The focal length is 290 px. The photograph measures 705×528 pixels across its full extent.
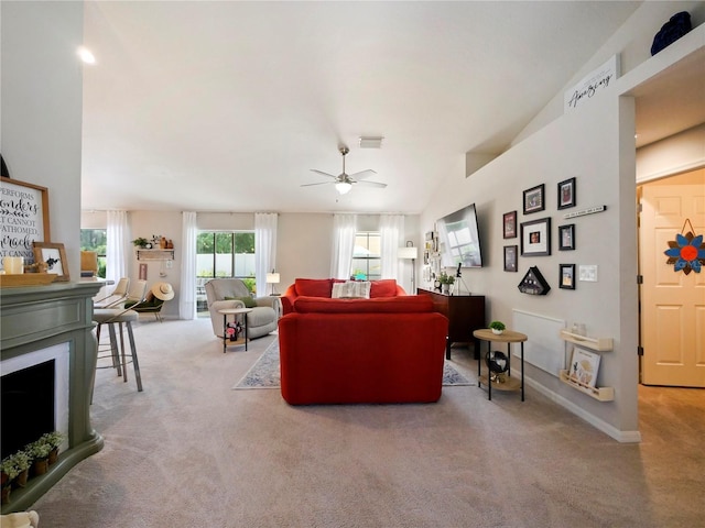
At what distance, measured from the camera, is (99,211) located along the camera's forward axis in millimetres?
6547

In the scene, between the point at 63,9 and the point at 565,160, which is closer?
the point at 63,9

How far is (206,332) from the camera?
5.24m

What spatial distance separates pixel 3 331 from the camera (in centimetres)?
139

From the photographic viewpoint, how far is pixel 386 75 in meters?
2.95

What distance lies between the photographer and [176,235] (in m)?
6.69

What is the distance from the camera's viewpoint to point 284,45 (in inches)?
103

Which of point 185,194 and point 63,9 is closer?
point 63,9

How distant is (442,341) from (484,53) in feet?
8.66

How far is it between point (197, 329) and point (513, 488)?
544 centimetres

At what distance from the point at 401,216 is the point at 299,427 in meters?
5.37

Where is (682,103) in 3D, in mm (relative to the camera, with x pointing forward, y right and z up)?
(2125, 2390, 1161)

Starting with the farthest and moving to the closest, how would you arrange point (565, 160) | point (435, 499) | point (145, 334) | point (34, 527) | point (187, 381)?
point (145, 334) → point (187, 381) → point (565, 160) → point (435, 499) → point (34, 527)

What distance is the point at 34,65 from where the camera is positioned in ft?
5.74

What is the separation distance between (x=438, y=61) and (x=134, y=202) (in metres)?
6.42

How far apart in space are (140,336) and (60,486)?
12.7 ft

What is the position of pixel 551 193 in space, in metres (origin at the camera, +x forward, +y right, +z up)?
(2.68, 1.82, 0.65)

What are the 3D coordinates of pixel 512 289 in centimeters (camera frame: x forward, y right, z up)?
(326, 178, -29)

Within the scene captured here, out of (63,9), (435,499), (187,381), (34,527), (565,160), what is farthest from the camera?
(187,381)

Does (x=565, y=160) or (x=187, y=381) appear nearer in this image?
(x=565, y=160)

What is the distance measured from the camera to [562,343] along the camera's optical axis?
2518 millimetres

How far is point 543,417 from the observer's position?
7.57 feet

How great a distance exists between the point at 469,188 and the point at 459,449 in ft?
11.4
